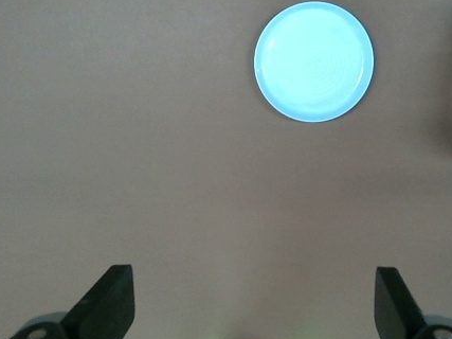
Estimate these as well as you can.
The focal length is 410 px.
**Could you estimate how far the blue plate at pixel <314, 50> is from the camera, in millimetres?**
648

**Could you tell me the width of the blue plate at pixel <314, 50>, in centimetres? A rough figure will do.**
19

